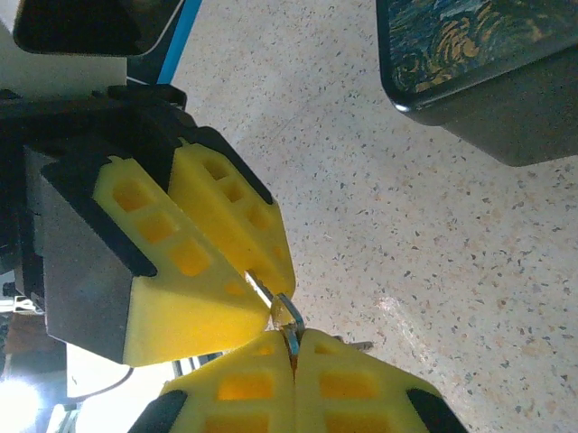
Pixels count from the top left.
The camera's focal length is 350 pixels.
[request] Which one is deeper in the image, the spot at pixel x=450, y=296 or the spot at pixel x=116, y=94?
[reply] the spot at pixel x=450, y=296
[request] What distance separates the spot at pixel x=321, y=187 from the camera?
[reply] 246 millimetres
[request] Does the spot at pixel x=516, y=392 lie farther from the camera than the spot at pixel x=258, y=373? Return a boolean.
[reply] true
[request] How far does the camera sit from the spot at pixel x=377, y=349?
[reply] 196 millimetres
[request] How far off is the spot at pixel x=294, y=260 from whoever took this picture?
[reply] 258 millimetres
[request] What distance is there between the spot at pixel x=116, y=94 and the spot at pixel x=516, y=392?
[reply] 198 millimetres
